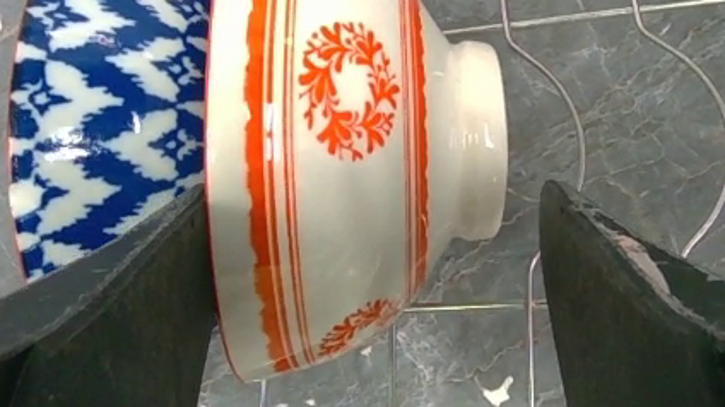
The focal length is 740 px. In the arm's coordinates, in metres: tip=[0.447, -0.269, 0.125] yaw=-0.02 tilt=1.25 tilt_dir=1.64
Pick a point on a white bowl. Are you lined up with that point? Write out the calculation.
White bowl: pixel (353, 106)
Going straight down, the gripper lands at: (378, 200)
Offset right in the image ≈ 0.001 m
Offset up in the image ≈ 0.014 m
Image right, in the arm's axes = (cos(yaw), sin(yaw)) = (cos(-0.02), sin(-0.02)) = (1.000, -0.020)
Image up, in the arm's axes = (-sin(yaw), cos(yaw)) = (0.020, 1.000)
Move = offset right × image right + offset up × image up = 0.001 × (1.000, -0.020) + 0.014 × (0.020, 1.000) = (0.001, 0.014) m
New position = tip + move = (0.447, -0.269) + (0.001, 0.014) = (0.448, -0.255) m
Distance to move = √(0.001² + 0.014²) = 0.014 m
Lined up (within 0.02 m)? 0.014 < 0.02, so yes
